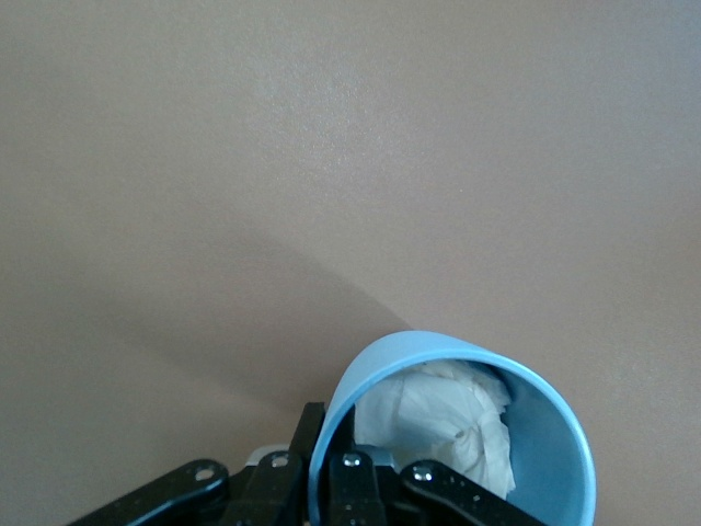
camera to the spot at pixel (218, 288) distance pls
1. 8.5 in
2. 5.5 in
1.
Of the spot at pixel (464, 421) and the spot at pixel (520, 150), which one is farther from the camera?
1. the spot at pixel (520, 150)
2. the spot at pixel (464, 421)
1.
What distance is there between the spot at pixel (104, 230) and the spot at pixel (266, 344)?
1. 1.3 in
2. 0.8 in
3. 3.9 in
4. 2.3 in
3.
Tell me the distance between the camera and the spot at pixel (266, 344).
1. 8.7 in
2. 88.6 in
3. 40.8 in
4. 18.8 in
1.
